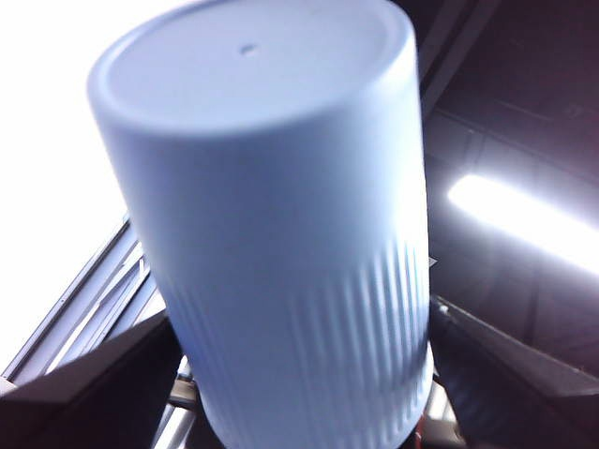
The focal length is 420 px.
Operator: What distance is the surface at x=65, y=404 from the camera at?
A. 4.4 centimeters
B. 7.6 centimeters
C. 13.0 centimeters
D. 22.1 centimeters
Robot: B
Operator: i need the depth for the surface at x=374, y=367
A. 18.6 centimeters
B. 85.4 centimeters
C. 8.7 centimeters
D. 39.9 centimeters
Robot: C
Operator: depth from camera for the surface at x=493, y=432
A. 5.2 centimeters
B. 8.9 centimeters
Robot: A
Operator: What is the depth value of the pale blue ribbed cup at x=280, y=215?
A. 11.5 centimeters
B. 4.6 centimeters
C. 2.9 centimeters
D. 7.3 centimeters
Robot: D
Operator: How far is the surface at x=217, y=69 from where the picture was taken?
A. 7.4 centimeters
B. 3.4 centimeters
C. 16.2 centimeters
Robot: A
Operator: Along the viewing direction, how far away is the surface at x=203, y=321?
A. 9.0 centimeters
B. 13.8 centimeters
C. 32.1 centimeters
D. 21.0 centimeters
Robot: A
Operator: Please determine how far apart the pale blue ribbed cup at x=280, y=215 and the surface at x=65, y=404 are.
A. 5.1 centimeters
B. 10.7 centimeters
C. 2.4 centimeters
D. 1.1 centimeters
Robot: A
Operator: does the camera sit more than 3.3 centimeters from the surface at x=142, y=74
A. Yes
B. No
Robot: A
